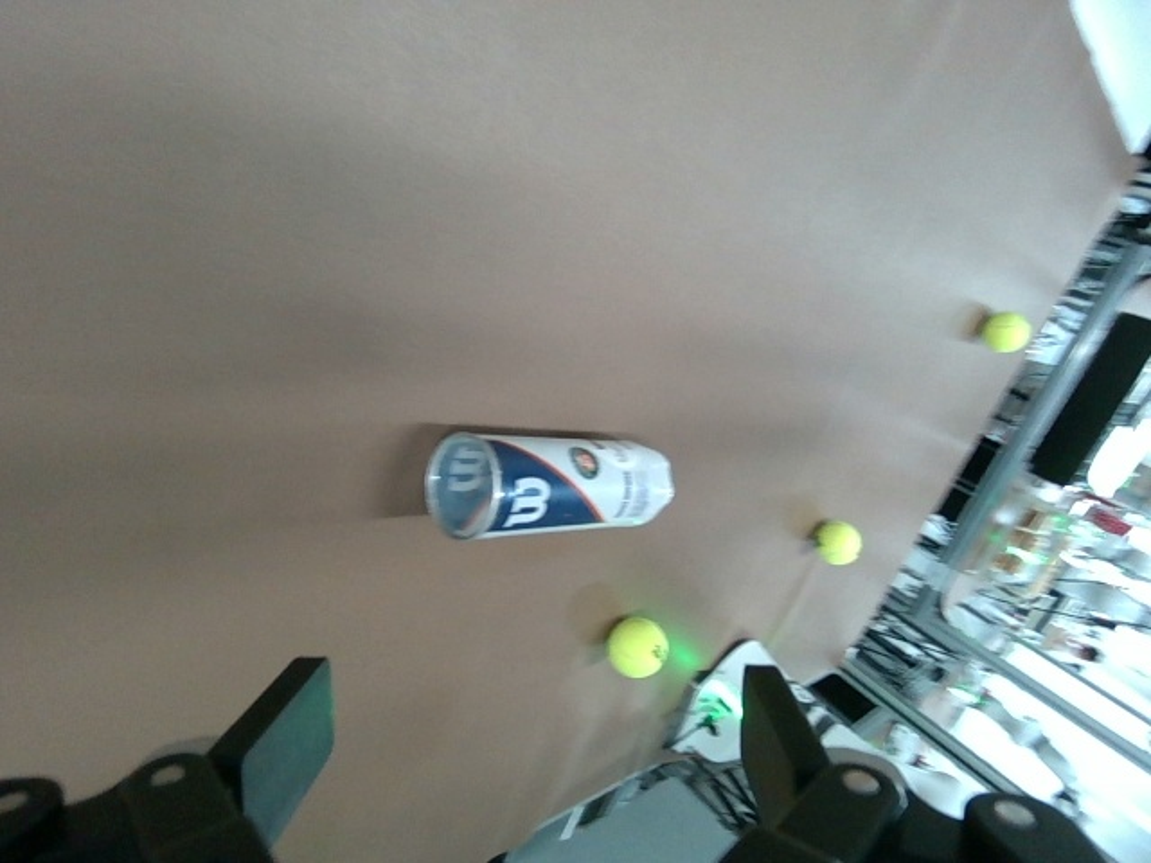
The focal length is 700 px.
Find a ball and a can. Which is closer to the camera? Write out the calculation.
Ball: pixel (637, 642), depth ≈ 77.9 cm
Can: pixel (490, 484), depth ≈ 48.2 cm
Compare the depths: 48.2 < 77.9
Answer: can
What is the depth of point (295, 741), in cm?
13.4
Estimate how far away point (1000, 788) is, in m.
1.430
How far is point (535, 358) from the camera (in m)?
0.522
